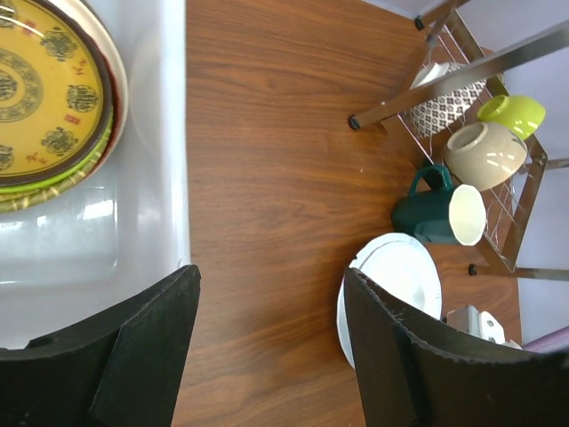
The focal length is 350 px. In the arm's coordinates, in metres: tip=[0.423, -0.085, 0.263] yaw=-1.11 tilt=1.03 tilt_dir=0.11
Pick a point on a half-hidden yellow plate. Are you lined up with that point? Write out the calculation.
Half-hidden yellow plate: pixel (56, 92)
Spot straight below the gripper: (159, 258)
Error right in the image ≈ -0.094 m
Error up in the image ≈ 0.132 m
Image right, in the arm's axes = (cos(yaw), sin(yaw)) = (cos(-1.11), sin(-1.11)) = (0.445, -0.896)
Image up, in the arm's axes = (-sin(yaw), cos(yaw)) = (0.896, 0.445)
Move = error right * image right + error up * image up = -0.094 * (0.445, -0.896) + 0.132 * (0.896, 0.445) = (0.076, 0.143) m
New position = tip + move = (0.423, -0.085) + (0.076, 0.143) = (0.499, 0.058) m
Distance to move = sqrt(0.076^2 + 0.143^2) = 0.162 m
Lined up (within 0.02 m)? 0.162 >= 0.02, so no
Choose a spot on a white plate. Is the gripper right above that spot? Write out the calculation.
White plate: pixel (394, 260)
Spot straight below the gripper: (159, 258)
Error right in the image ≈ 0.310 m
Error up in the image ≈ -0.004 m
Image right, in the arm's axes = (cos(yaw), sin(yaw)) = (cos(-1.11), sin(-1.11)) = (0.445, -0.896)
Image up, in the arm's axes = (-sin(yaw), cos(yaw)) = (0.896, 0.445)
Move = error right * image right + error up * image up = 0.310 * (0.445, -0.896) + (-0.004) * (0.896, 0.445) = (0.134, -0.280) m
New position = tip + move = (0.423, -0.085) + (0.134, -0.280) = (0.557, -0.365) m
Distance to move = sqrt(0.134^2 + (-0.280)^2) = 0.310 m
Lined up (within 0.02 m)? 0.310 >= 0.02, so no
